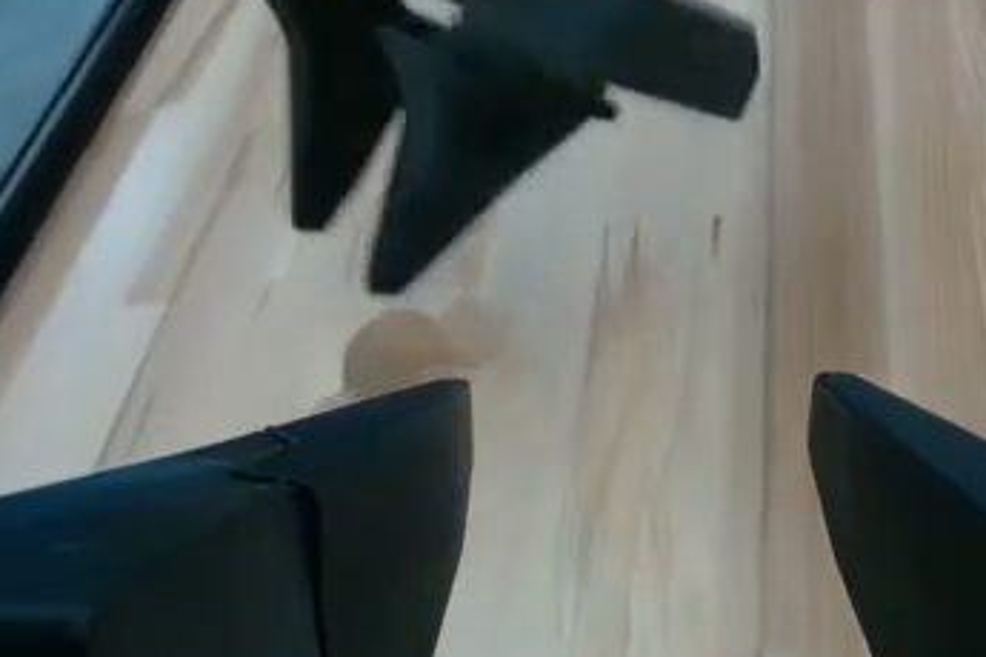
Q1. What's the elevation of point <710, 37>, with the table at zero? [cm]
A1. 11.2 centimetres

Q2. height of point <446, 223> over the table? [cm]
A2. 6.6 centimetres

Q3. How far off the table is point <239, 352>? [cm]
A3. 0.0 centimetres

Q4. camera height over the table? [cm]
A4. 23.3 centimetres

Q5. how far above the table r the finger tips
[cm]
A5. 13.6 centimetres

